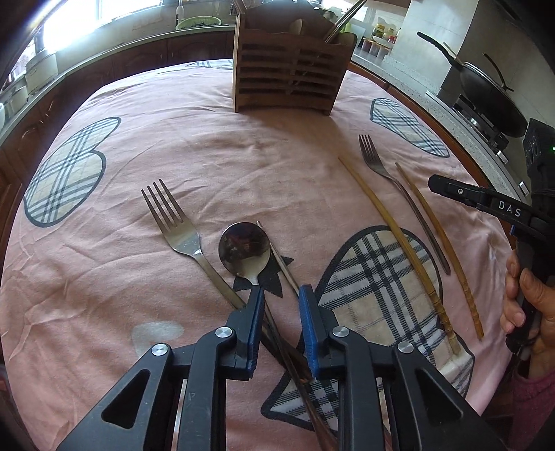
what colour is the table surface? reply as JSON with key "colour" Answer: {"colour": "pale pink"}
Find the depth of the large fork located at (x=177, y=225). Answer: 0.16m
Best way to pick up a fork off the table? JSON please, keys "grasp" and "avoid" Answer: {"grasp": "pinch across the middle of the handle", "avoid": "pressing on the tines"}
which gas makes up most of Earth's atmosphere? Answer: nitrogen
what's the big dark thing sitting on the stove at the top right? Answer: a wok
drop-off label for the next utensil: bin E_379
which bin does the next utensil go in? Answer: E_379
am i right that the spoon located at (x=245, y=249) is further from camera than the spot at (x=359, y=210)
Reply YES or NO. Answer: NO
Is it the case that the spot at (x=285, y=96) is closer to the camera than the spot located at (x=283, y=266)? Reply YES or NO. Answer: NO
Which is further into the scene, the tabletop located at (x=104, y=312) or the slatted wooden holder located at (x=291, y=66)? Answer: The slatted wooden holder
